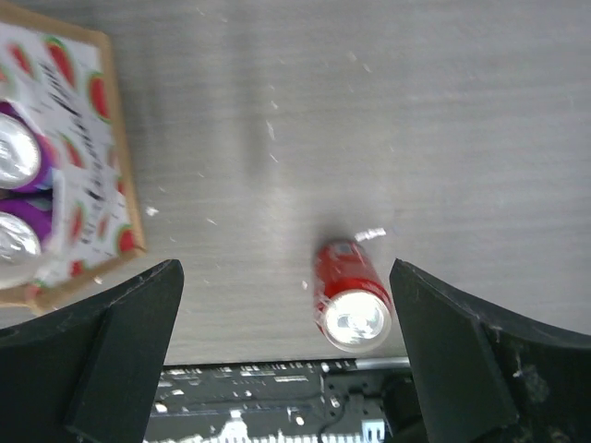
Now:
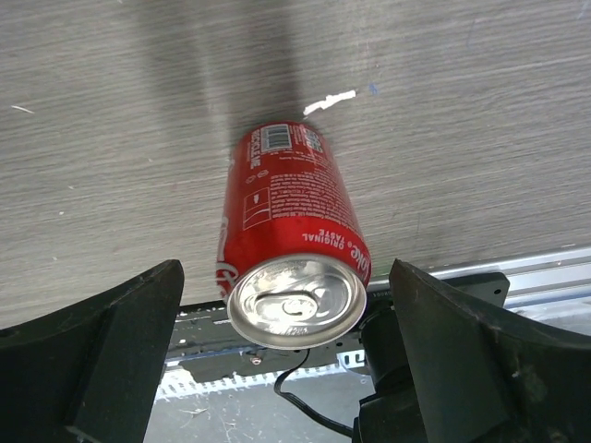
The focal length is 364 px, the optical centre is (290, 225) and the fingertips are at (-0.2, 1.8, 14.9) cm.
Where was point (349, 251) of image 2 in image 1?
[381, 295]
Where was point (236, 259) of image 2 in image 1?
[328, 293]
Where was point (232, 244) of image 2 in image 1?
[327, 288]
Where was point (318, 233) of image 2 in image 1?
[366, 283]
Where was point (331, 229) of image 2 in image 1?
[373, 283]
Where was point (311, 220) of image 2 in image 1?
[364, 278]
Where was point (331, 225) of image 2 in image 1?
[373, 282]
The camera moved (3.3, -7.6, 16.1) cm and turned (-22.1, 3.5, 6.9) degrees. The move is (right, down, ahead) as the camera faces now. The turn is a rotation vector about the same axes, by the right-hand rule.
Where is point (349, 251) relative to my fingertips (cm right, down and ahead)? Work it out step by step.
Match in image 1: (381, 295)
Lens distortion: small
With the camera's turn undone = (381, 295) rotated by (22.1, -3.5, -6.9) degrees = (357, 143)
Disparity in y = 143 - 251 = -108 px
Pixels from centre = 143 - 225 = -82 px
Depth = (focal length × move down - pixels from centre × move ahead) / disparity = (364 × (-7.6) - (-82) × 16.1) / (-108) = (-2766.4 - (-1320.2)) / (-108) = -1446.2 / (-108) = 13.4 cm
Right of the camera = (x - centre x) × depth / focal length = (349 - 290) × 13.4 / 364 = 2.2 cm
Down from the camera = (y - centre y) × depth / focal length = (251 - 225) × 13.4 / 364 = 1.0 cm
From the fingertips = (right, down, depth) - fingertips = (2.2, 1.0, 13.4) - (-0.2, 1.8, 14.9) = (2.4, -0.8, -1.5) cm
If I closed now, would that point be between the fingertips? maybe
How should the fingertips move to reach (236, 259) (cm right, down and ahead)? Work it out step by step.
Match in image 1: (328, 293)
Lens distortion: small
With the camera's turn undone = (328, 293) rotated by (22.1, -3.5, -6.9) degrees = (305, 147)
Disparity in y = 147 - 259 = -112 px
Pixels from centre = 147 - 225 = -78 px
Depth = (focal length × move down - pixels from centre × move ahead) / disparity = (364 × (-7.6) - (-78) × 16.1) / (-112) = (-2766.4 - (-1255.8)) / (-112) = -1510.6 / (-112) = 13.5 cm
Right of the camera = (x - centre x) × depth / focal length = (236 - 290) × 13.5 / 364 = -2.0 cm
Down from the camera = (y - centre y) × depth / focal length = (259 - 225) × 13.5 / 364 = 1.3 cm
From the fingertips = (right, down, depth) - fingertips = (-2.0, 1.3, 13.5) - (-0.2, 1.8, 14.9) = (-1.8, -0.5, -1.4) cm
If I closed now, would that point be between the fingertips? maybe
